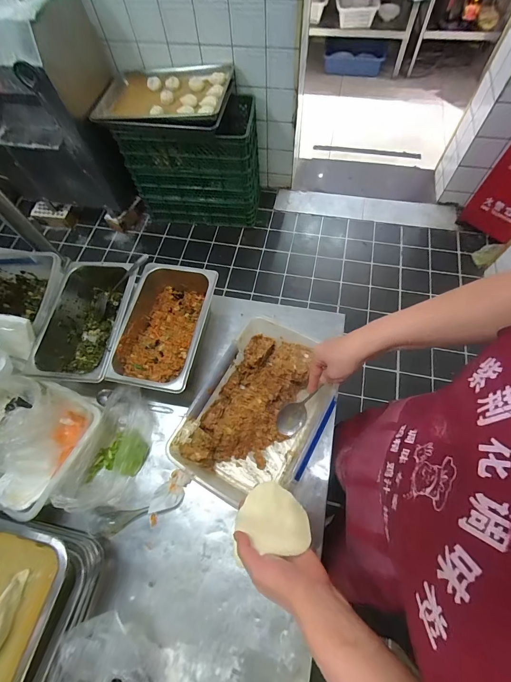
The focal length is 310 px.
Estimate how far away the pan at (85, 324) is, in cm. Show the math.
Opposite edges: (103, 262), (62, 381)
Physical size ≈ 26.4 cm
Size in pixels = √((103 - 62)² + (381 - 262)²) = 126 px
Depth = focal length · physical size / size in pixels = 310 · 26.4 / 126 = 65.0 cm
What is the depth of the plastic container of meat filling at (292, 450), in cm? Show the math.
Opposite edges: (312, 339), (216, 496)
Physical size ≈ 33.8 cm
Size in pixels = √((312 - 216)² + (496 - 339)²) = 184 px
Depth = focal length · physical size / size in pixels = 310 · 33.8 / 184 = 56.9 cm
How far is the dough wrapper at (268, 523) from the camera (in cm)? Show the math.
Opposite edges: (234, 527), (310, 528)
Physical size ≈ 10.6 cm
Size in pixels = √((310 - 234)² + (528 - 527)²) = 76 px
Depth = focal length · physical size / size in pixels = 310 · 10.6 / 76 = 43.2 cm
